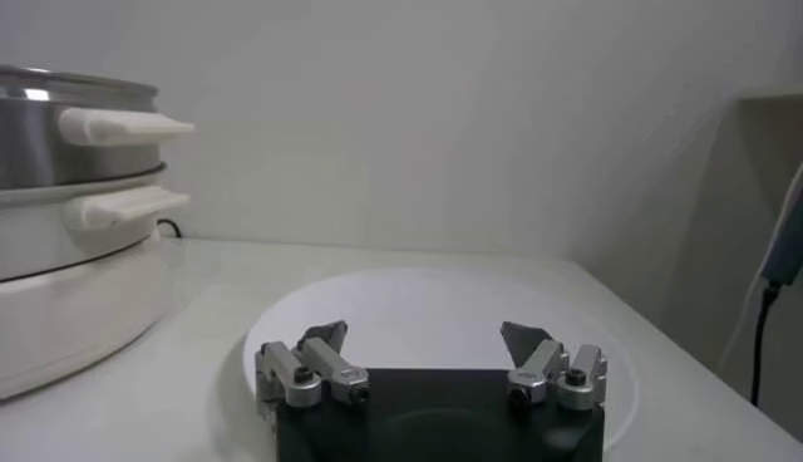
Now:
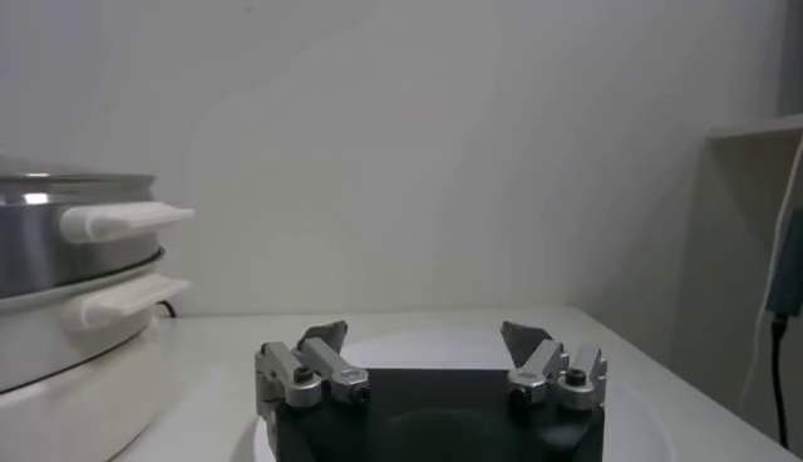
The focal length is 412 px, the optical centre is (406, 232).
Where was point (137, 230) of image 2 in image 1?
[136, 138]
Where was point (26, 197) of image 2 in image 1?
[27, 92]
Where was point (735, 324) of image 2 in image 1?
[730, 292]
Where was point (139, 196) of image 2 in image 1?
[142, 107]
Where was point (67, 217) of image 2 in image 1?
[66, 116]
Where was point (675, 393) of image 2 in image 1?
[654, 346]
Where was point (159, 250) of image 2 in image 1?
[162, 164]
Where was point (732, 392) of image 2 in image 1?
[714, 356]
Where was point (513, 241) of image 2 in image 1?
[518, 190]
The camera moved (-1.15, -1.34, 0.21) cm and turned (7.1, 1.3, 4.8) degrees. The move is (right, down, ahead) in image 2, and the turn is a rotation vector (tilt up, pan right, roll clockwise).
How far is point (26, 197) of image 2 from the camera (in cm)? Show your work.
Same point in image 1: (27, 92)
Lens distortion: small
Corrected for the turn = (27, 92) rotated by (-7.1, -1.3, -4.8) degrees = (13, 176)
Parallax in y = 176 - 197 = -21 px
Pixels from centre = 176 - 232 = -56 px
Depth = (focal length * move down - pixels from centre * move ahead) / parallax = (412 * (-1.34) - (-56) * 0.21) / (-21) = (-552.08 - (-11.76)) / (-21) = -540.32 / (-21) = 25.7 cm
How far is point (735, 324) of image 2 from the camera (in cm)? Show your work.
Same point in image 1: (730, 292)
Lens distortion: small
Corrected for the turn = (730, 292) rotated by (-7.1, -1.3, -4.8) degrees = (728, 316)
Parallax in y = 316 - 324 = -8 px, too small to triangulate
Estimated depth ≈ 70.5 cm
